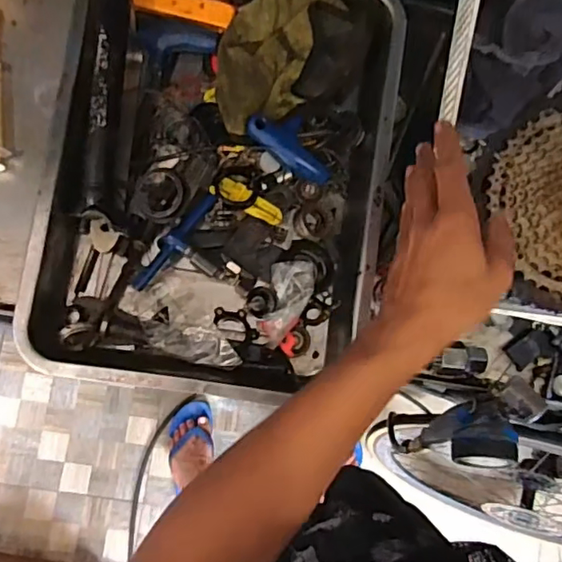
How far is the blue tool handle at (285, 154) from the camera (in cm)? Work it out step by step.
Opposite edges: (254, 117), (328, 181)
Physical size ≈ 9.0 cm
Size in the image = √((328 - 254)² + (181 - 117)²) = 98 px
Focal length ≈ 570 px
Distance from the camera = focal length × physical size / size in the image = 570 × 9.0 / 98 = 52.3 cm
